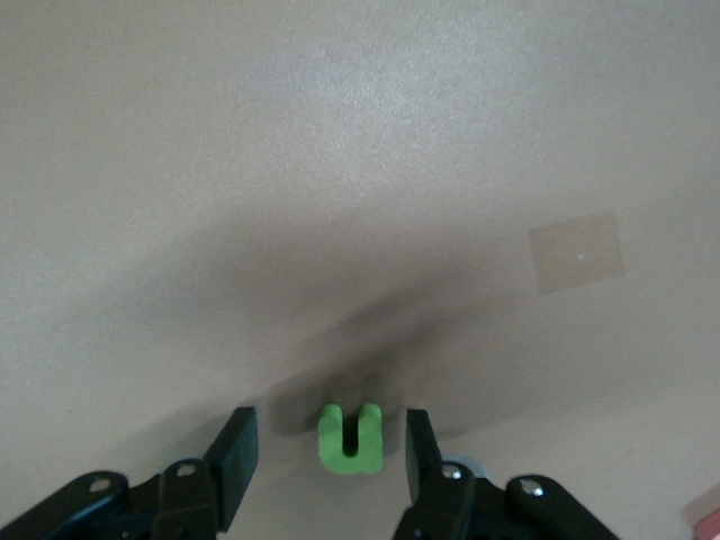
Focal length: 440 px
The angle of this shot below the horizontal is 80 degrees.
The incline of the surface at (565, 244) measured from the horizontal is 1 degree.
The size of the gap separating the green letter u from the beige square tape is 0.071 metres.
